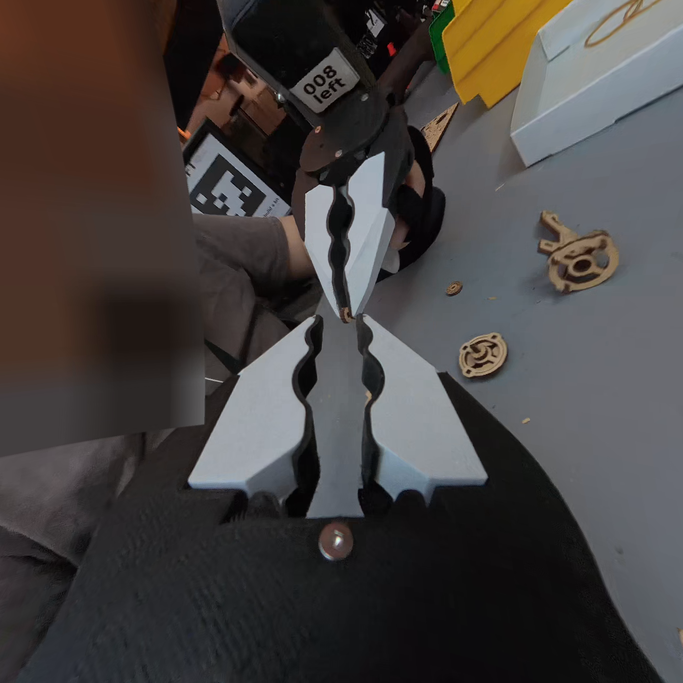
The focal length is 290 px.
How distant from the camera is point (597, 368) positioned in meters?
0.136

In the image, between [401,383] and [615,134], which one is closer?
[401,383]

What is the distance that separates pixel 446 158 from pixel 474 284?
261 mm

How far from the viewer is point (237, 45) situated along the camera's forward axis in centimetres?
15.7

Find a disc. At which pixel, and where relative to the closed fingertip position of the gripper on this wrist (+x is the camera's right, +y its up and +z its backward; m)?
(482,354), offset (0.085, -0.021, -0.017)

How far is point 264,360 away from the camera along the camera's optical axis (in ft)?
0.333

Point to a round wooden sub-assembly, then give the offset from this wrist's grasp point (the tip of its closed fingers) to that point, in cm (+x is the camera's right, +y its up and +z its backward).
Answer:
(580, 258), offset (12.7, 3.0, 0.2)

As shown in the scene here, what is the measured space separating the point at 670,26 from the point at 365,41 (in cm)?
97.3

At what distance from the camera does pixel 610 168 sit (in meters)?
0.189

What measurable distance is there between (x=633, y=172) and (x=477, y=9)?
0.879 ft

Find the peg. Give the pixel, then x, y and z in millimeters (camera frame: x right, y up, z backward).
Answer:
[346,315], at (3, 15, -169)

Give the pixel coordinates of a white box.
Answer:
[591, 74]

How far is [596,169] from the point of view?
0.647 feet

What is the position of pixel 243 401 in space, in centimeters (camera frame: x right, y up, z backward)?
(-2.9, -1.8, -8.4)

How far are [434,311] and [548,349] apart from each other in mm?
96

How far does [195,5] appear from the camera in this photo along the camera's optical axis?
149.22 inches

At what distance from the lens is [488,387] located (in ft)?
0.559

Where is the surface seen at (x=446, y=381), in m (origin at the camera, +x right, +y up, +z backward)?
(0.034, -0.013, -0.091)

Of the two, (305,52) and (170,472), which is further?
(305,52)

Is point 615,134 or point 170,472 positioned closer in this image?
point 170,472

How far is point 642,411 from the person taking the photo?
11.7cm
